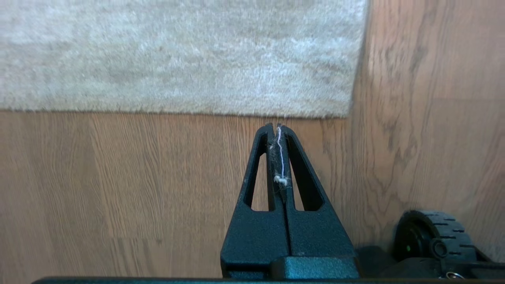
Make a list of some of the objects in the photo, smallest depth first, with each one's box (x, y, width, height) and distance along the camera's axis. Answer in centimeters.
- beige rug: [0, 0, 368, 118]; 43.7 cm
- black wheel: [393, 210, 83, 51]; 46.5 cm

